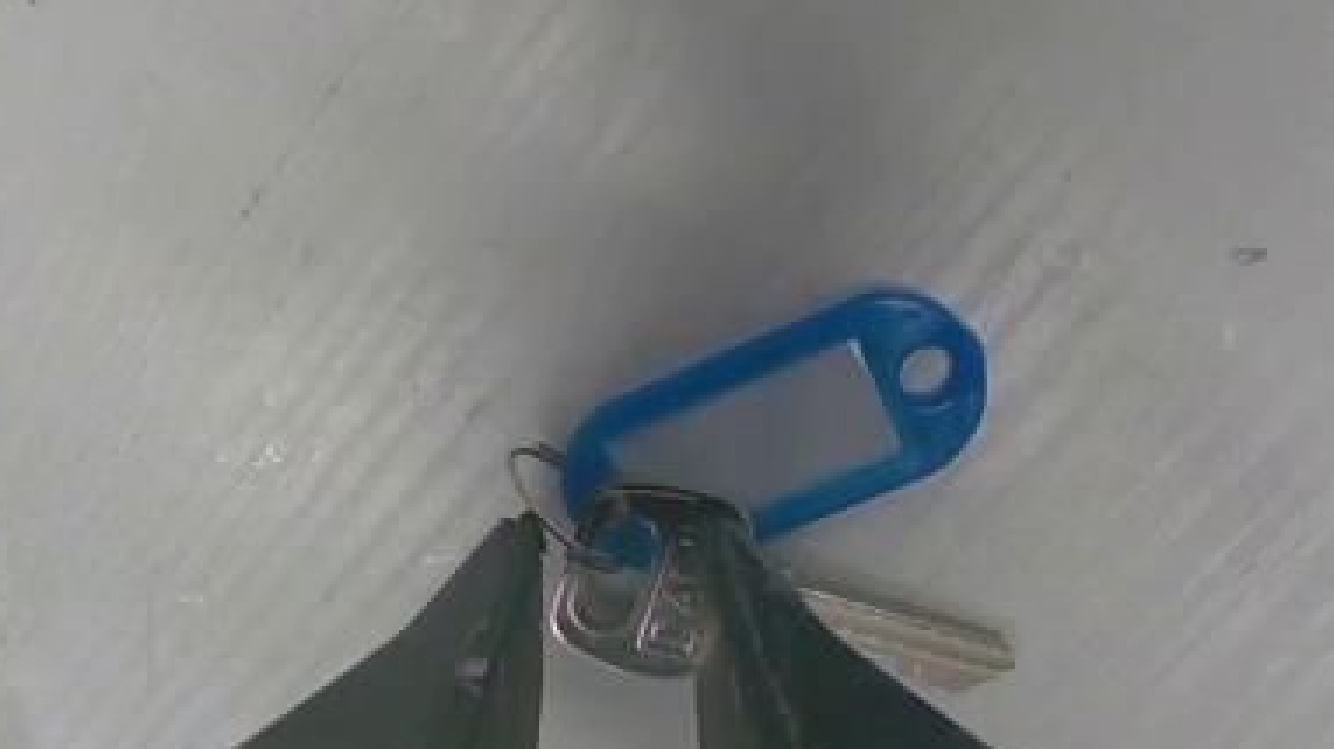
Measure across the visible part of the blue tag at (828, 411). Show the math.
True size ~ 4.9 cm
Endpoints: (571, 519), (982, 348)
Apparent size = sqrt((982 - 571)**2 + (519 - 348)**2) = 445 px
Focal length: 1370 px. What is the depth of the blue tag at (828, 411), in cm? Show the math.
Distance = focal length * true size / apparent size = 1370 * 4.9 / 445 = 15.1 cm
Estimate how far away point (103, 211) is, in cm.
15.1
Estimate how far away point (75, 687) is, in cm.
16.6
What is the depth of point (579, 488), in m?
0.15
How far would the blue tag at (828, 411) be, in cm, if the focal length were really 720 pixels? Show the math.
Distance = focal length * true size / apparent size = 720 * 4.9 / 445 = 7.9 cm
